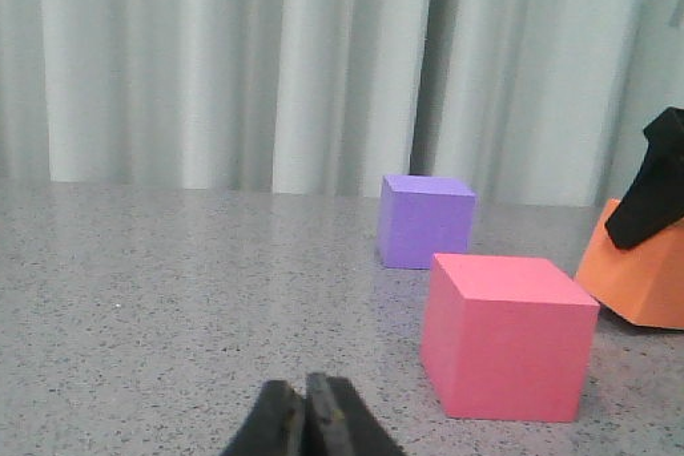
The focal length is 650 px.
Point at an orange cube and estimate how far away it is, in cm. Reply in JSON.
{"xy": [667, 282], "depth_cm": 39.1}
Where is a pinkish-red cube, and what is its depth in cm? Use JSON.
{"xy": [507, 319], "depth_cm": 28.6}
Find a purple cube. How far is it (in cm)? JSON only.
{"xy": [425, 210], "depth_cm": 47.9}
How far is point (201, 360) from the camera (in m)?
0.341
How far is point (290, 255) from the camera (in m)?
0.507
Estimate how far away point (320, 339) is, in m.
0.373
